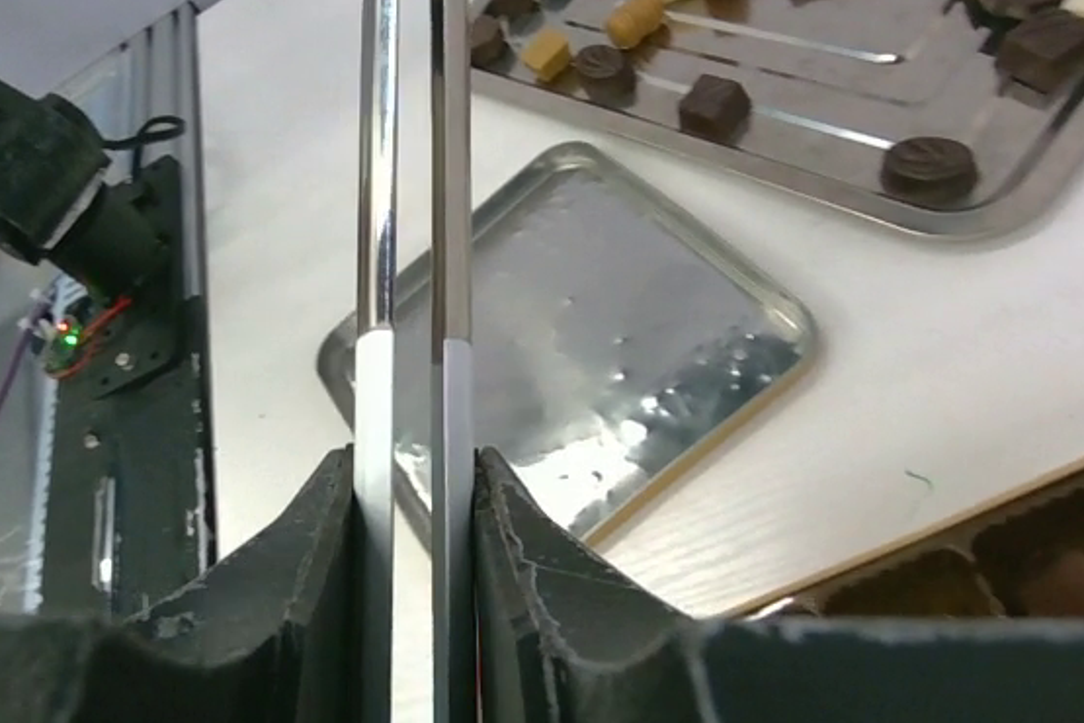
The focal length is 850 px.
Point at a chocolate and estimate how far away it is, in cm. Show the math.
Position in the image: (1045, 51)
Endpoints: (1011, 30), (1083, 66)
Span in the image = √((1083 - 1011)² + (66 - 30)²) = 80 px
Physical span ≈ 3.1 cm
Distance = focal length · physical span / span in the image = 850 · 3.1 / 80 = 32.9 cm
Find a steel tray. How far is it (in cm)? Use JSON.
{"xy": [862, 67], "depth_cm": 39.2}
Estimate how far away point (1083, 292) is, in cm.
30.3
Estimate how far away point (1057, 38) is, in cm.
33.7
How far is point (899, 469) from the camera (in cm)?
30.3
